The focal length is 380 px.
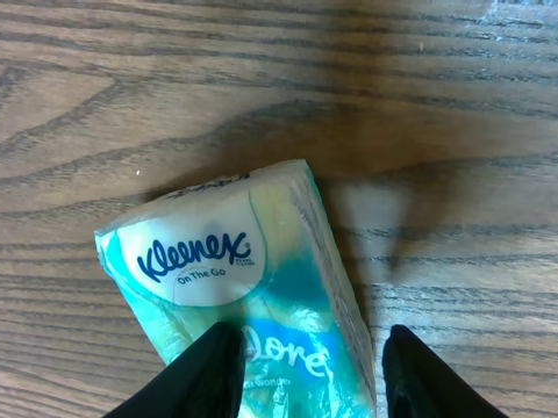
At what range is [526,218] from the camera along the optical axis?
3.55 inches

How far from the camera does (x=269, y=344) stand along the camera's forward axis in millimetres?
89

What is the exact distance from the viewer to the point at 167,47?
98mm

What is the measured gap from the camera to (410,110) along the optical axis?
0.289ft

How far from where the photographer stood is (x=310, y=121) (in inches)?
3.74

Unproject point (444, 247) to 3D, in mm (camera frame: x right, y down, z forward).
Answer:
(45, 10, 98)

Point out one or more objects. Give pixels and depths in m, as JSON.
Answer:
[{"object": "soft teal-and-white Kleenex tissue pack", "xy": [224, 267], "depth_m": 0.085}]

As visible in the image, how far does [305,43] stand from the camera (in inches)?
3.49

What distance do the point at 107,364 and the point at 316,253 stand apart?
11.1 centimetres

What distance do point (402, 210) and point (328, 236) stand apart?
2.1 centimetres

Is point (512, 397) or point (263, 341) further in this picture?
point (512, 397)

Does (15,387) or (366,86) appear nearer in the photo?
(366,86)

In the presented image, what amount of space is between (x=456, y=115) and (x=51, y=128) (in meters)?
0.112

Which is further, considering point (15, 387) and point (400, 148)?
point (15, 387)

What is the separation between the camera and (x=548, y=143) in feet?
0.271

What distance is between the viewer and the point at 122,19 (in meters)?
0.098

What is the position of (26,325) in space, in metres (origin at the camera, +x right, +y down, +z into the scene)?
(-0.098, 0.045, 0.153)

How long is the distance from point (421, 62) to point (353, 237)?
48mm
